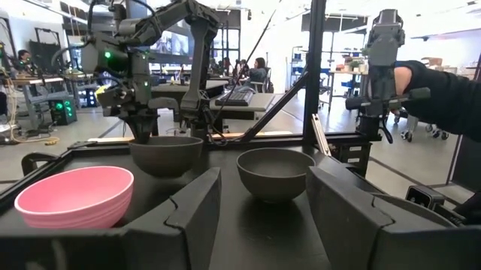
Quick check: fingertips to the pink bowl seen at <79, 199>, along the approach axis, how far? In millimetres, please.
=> 259 millimetres
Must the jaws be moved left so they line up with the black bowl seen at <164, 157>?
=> Yes
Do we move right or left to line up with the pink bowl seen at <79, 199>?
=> Left
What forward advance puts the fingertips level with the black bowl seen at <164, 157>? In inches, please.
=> 13.8 inches
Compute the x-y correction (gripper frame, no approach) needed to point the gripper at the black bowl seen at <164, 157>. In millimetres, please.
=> Left: 169 millimetres, down: 150 millimetres
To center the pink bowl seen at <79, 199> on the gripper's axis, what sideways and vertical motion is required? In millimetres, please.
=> Left: 293 millimetres, down: 187 millimetres
